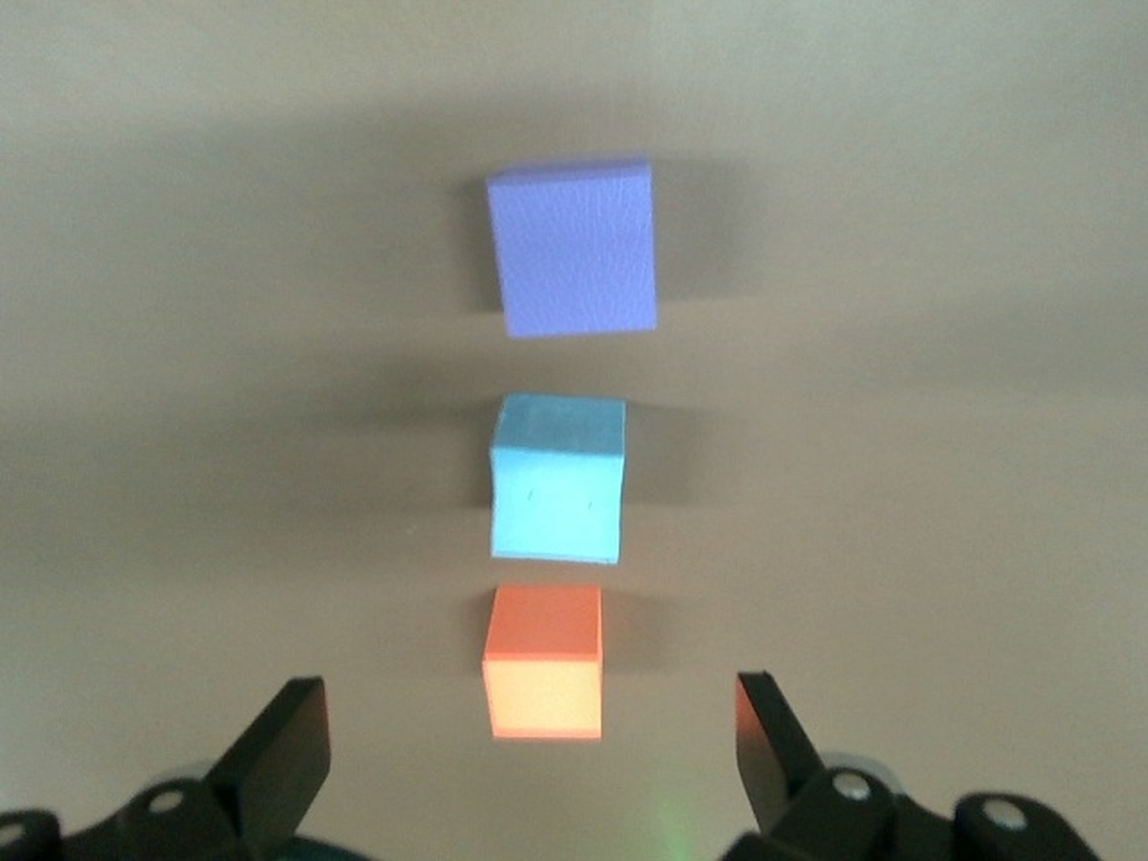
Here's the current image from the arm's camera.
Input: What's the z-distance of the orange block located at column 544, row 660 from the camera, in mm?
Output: 371
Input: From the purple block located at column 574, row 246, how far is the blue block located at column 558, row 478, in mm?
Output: 106
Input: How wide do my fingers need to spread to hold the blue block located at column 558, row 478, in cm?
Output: 6.0
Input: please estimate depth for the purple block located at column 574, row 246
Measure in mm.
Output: 265
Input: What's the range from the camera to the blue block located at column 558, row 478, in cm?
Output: 31.7
